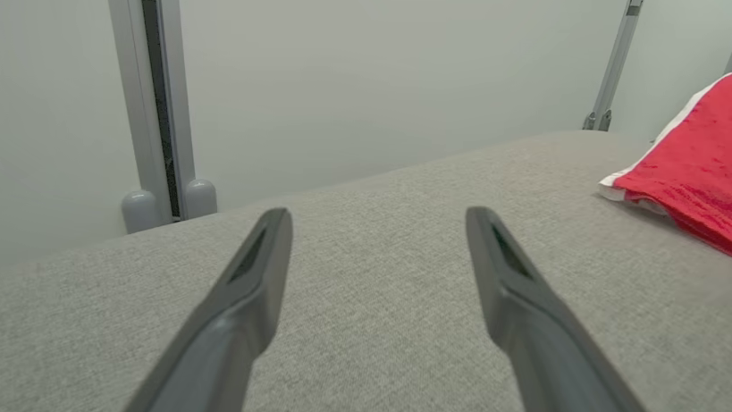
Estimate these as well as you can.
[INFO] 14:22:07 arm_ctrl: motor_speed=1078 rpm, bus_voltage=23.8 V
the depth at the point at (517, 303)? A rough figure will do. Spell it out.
eight centimetres
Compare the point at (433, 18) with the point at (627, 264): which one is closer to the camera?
the point at (627, 264)
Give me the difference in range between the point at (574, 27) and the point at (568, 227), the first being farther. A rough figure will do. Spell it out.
fifty-nine centimetres
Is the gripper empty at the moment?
Yes, it's empty.
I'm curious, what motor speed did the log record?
The log recorded a motor speed of 1078 rpm.
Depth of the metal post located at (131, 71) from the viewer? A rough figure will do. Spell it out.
forty-nine centimetres
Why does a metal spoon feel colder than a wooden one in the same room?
Metal conducts heat away from your hand faster than wood does, so it feels colder even at the same temperature.
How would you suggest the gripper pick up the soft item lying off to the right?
Pinch a loose edge or fold gently and lift slowly so the fabric doesn't slip.
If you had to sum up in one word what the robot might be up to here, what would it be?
Unclear
